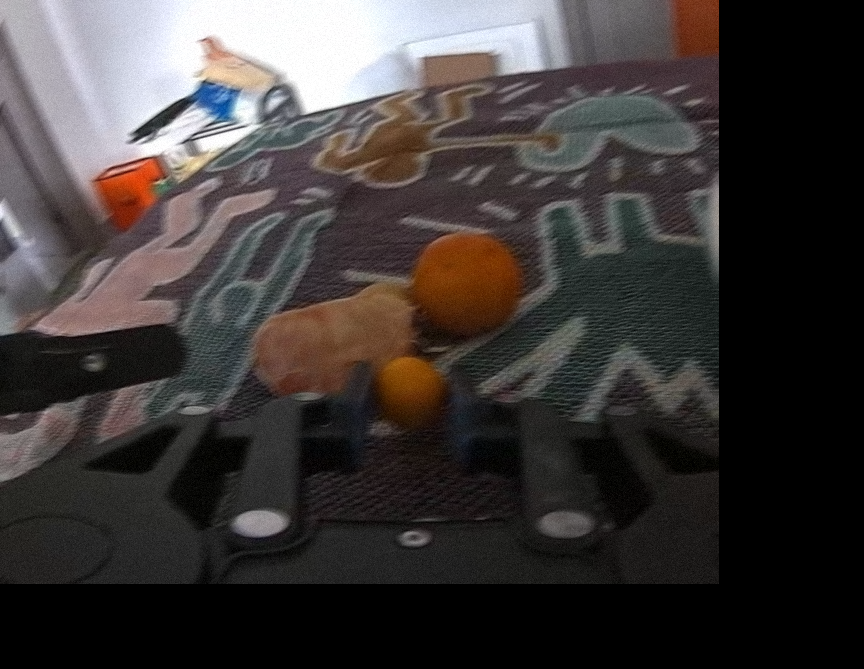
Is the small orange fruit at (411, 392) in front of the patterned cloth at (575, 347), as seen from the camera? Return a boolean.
true

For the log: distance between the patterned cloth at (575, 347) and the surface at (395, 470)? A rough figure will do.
8cm

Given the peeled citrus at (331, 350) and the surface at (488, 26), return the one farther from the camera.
the surface at (488, 26)

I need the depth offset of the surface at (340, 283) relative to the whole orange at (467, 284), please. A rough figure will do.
7cm

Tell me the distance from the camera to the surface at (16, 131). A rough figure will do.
223cm

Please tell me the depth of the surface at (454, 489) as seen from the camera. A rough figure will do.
16cm

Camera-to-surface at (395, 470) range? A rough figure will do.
17cm

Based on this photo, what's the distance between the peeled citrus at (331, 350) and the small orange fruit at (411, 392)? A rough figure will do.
7cm

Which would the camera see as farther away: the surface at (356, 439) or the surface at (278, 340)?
the surface at (278, 340)

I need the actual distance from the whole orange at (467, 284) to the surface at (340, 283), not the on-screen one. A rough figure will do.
9cm

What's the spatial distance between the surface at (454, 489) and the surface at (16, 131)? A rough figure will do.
293cm

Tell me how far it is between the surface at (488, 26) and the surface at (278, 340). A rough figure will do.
157cm

